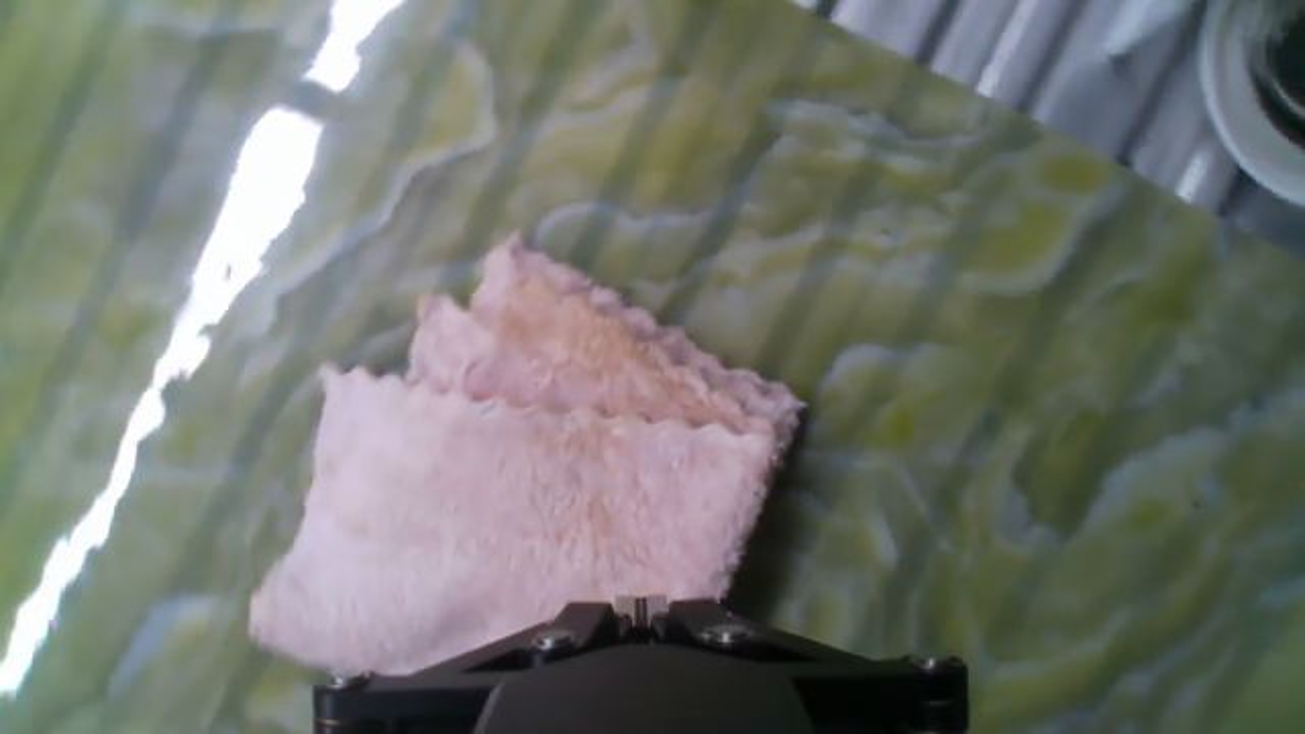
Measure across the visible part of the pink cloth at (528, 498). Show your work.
True size ≈ 16.4 cm
Endpoints: (322, 413), (729, 582)
Apparent size = √((729 - 322)² + (582 - 413)²) = 441 px
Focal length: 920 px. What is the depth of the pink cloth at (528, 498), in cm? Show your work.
Depth = focal length · true size / apparent size = 920 · 16.4 / 441 = 34.2 cm
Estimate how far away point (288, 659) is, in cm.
35.7
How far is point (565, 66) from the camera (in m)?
0.340
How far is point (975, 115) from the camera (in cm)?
33.2
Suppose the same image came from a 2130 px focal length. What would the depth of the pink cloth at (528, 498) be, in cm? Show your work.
Depth = focal length · true size / apparent size = 2130 · 16.4 / 441 = 79.2 cm
